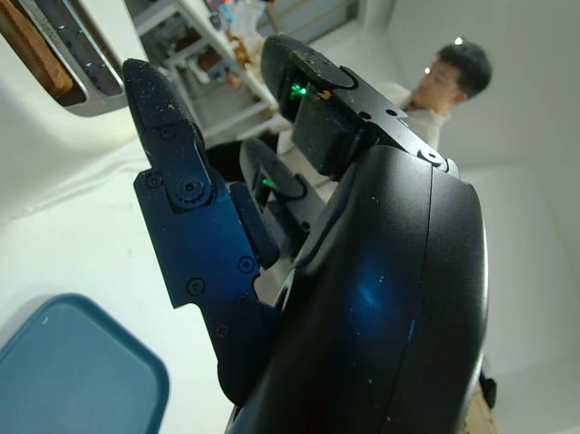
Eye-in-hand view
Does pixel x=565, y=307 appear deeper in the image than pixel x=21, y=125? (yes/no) Yes.
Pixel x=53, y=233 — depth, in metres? 0.269
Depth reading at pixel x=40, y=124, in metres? 0.119
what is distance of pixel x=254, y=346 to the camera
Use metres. 0.067
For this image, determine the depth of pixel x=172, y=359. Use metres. 0.351
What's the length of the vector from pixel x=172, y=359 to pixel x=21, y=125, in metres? 0.319
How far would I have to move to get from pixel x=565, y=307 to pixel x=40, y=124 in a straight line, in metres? 3.873
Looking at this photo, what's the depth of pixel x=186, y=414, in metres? 0.337
